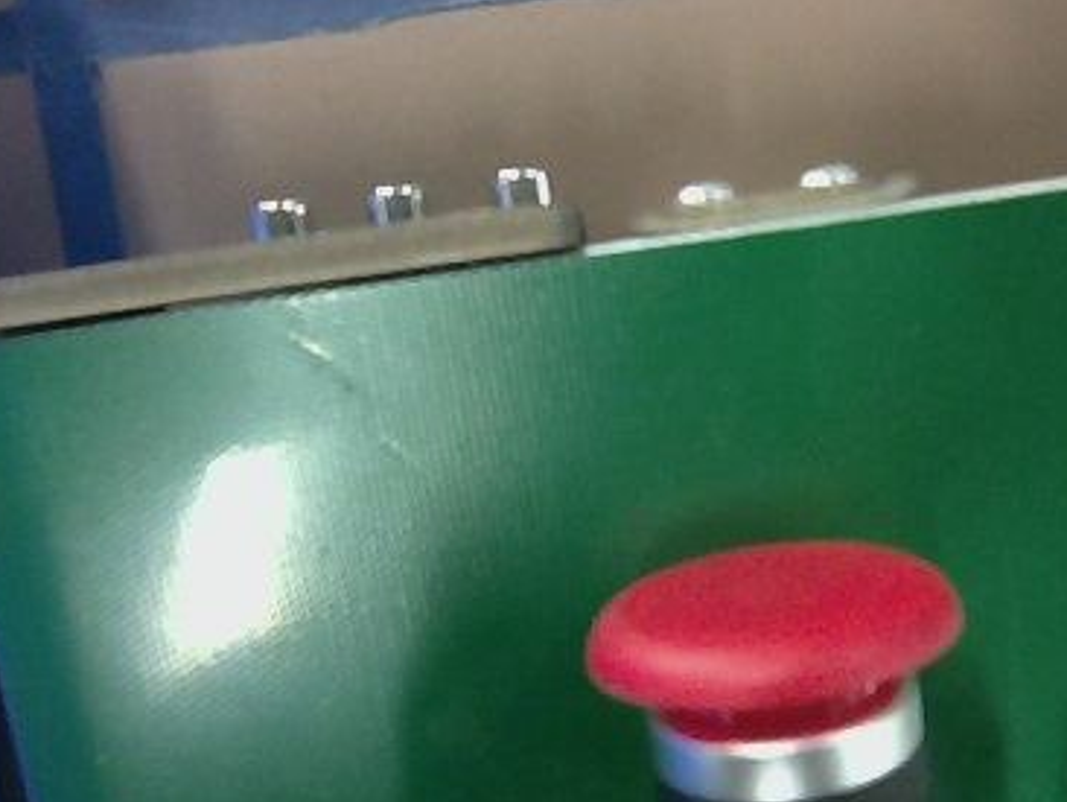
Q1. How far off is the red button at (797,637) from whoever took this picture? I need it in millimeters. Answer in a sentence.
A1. Seen from the camera, the red button at (797,637) lies at a depth of 139 mm.

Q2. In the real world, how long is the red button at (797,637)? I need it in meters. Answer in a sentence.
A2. From one end to the other, the red button at (797,637) is roughly 0.041 m.

